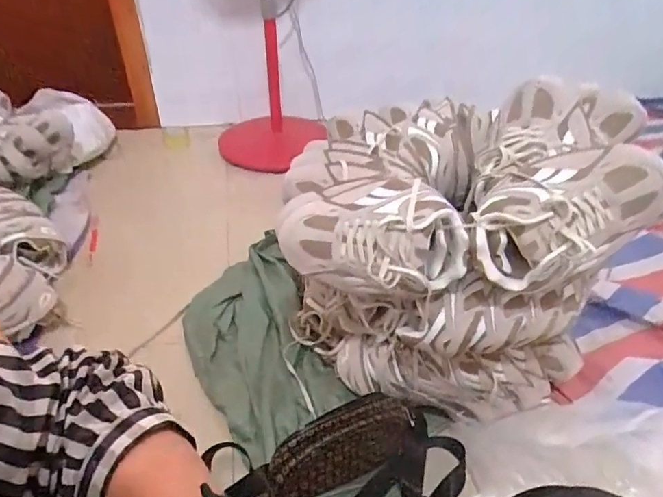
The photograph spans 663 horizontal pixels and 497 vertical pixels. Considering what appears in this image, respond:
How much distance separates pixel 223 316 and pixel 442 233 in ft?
2.10

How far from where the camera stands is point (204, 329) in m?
1.15

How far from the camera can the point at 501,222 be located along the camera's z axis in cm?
61.9

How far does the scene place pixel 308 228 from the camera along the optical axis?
2.334 feet

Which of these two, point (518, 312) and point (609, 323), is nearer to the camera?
point (518, 312)

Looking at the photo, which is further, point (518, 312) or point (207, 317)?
point (207, 317)

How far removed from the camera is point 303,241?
72.7cm

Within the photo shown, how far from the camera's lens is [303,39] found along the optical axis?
183.2 cm

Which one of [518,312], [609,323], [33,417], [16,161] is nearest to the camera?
[33,417]

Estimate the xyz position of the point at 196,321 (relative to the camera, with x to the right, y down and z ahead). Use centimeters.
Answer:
(-32.5, 17.7, 118.0)

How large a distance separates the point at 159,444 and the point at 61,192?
1643mm

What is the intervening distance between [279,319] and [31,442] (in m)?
0.88

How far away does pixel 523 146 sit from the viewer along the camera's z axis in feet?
2.28

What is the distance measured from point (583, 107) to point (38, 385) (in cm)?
73.8

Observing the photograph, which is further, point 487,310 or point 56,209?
point 56,209

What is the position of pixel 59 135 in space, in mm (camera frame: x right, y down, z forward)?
(-997, -416, 1801)

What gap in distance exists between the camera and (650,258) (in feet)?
4.16

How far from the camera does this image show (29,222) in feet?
4.08

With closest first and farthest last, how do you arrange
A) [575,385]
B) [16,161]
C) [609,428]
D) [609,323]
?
[609,428] → [575,385] → [609,323] → [16,161]

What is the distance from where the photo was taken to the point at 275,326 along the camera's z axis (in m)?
1.12

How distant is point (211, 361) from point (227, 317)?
0.12 meters

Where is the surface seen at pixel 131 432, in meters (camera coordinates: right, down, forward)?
(-0.109, 0.102, 0.268)

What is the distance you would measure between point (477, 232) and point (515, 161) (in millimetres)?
132
